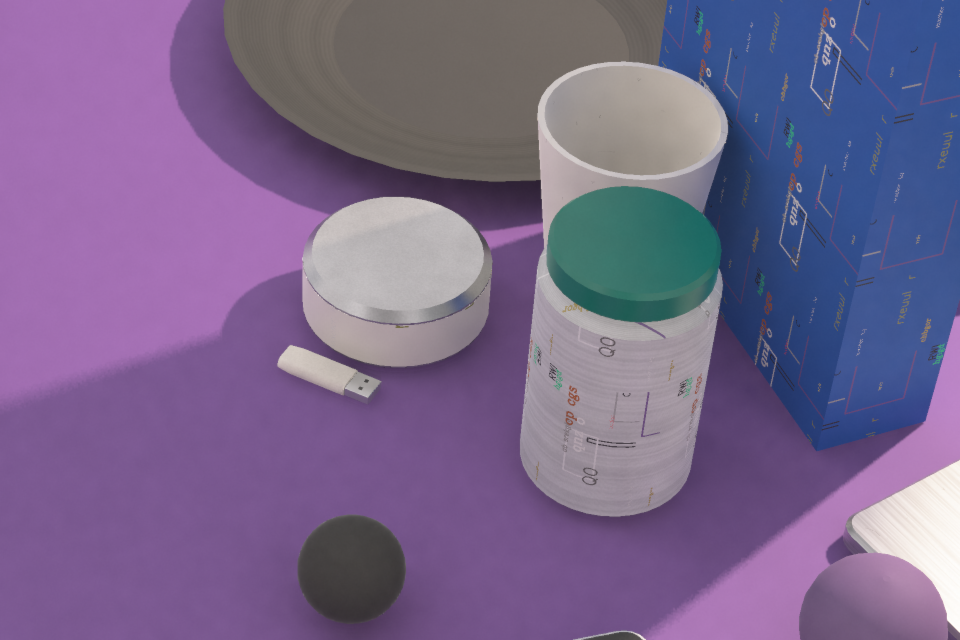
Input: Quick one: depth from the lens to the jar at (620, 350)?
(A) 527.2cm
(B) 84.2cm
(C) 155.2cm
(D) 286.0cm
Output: B
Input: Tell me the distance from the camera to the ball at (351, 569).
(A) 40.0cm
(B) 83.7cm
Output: B
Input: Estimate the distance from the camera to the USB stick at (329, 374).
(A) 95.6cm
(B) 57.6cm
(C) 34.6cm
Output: A
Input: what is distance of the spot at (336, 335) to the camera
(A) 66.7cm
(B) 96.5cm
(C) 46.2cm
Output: B
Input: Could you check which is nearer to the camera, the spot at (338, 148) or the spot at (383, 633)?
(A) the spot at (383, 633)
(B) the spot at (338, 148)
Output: A
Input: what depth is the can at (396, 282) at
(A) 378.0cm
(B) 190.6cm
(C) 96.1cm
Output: C
